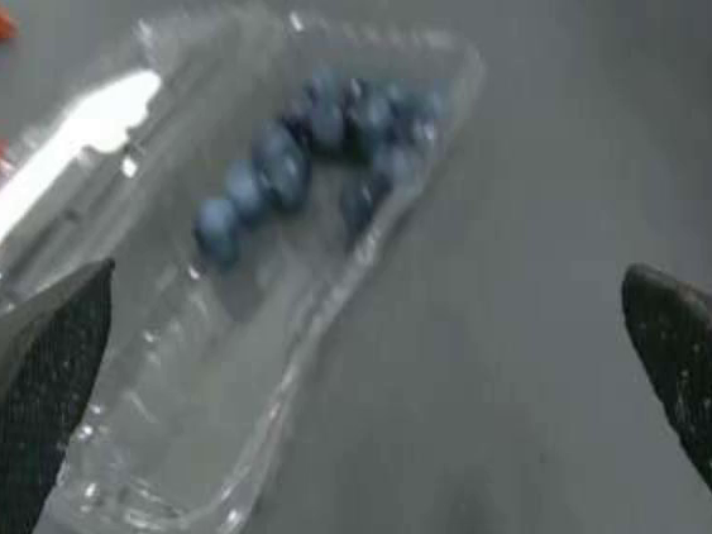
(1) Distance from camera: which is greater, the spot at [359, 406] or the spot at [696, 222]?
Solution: the spot at [696, 222]
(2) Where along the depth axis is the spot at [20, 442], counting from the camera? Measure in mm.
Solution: roughly 83mm
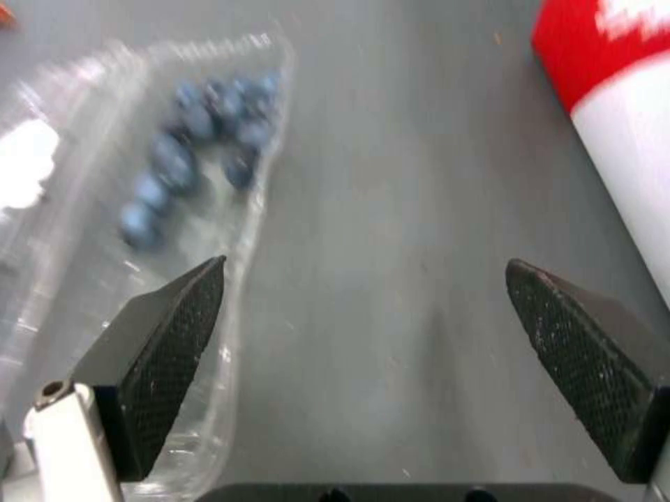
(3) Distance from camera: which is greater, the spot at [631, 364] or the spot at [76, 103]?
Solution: the spot at [76, 103]
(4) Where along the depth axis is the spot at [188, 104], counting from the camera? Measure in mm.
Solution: roughly 202mm
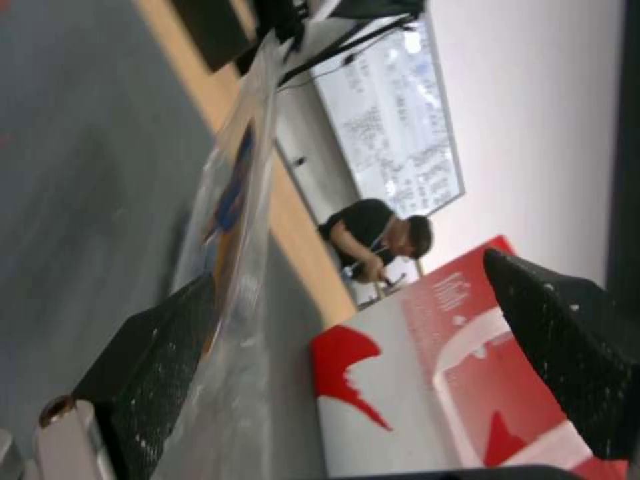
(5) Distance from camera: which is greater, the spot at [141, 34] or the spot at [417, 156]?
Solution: the spot at [417, 156]
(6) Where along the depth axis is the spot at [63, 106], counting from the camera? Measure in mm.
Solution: roughly 204mm
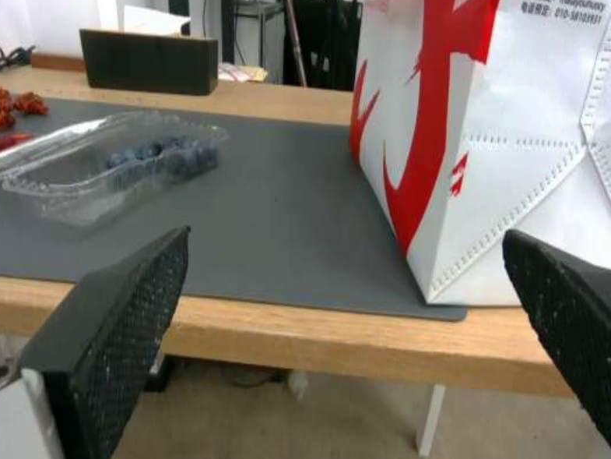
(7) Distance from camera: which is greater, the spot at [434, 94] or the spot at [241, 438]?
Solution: the spot at [241, 438]
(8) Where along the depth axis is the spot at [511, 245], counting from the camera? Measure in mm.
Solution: roughly 113mm
